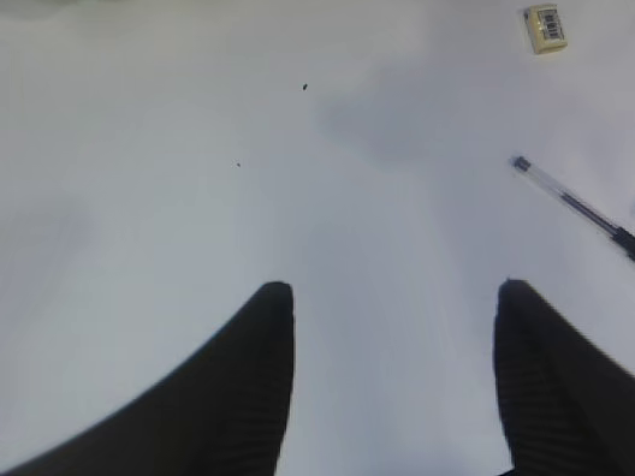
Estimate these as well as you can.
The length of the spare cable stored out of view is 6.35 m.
Prompt: Right or left: which way to slide the gripper toward the pens @ x=603, y=224?
Response: For alignment with the pens @ x=603, y=224, the direction of travel is right.

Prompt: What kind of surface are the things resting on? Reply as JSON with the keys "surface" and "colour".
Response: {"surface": "smooth, flat surface", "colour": "white"}

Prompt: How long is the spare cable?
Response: 6.35 m

Prompt: In the direction the gripper is pointing, how far off is the spot @ x=545, y=29?
Response: The spot @ x=545, y=29 lies ahead of the gripper tips, along the gripper axis, by 32.5 cm.

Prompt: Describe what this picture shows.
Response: Two dark, blurry gripper fingers reach over a pale, mostly bare surface with a slim pen-like object and a small yellowish block near the right side.

Prompt: What forward distance along the tool axis separates the fingertips from the pens @ x=603, y=224?
Response: The approach-axis offset between the TCP and the pens @ x=603, y=224 is 26.3 cm.

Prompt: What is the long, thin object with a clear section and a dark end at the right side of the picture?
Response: It looks like a pen with a clear barrel and a dark grip or cap.

